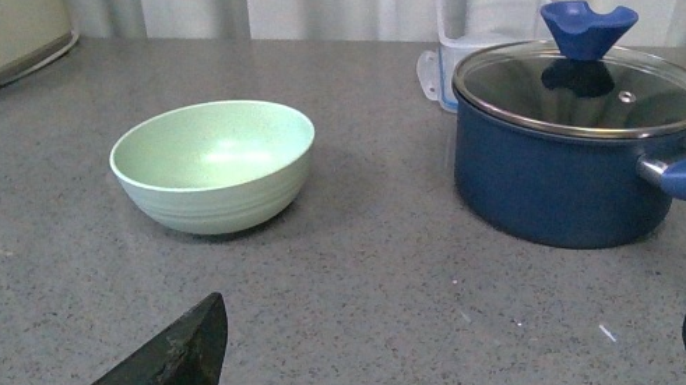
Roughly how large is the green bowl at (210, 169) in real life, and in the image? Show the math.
Real size ≈ 12.3 cm
Edge pixels: (111, 167), (309, 167)
Size in the image = 309 − 111 = 198 px
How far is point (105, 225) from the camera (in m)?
0.384
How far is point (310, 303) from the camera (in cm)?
31.6
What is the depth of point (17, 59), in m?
0.623
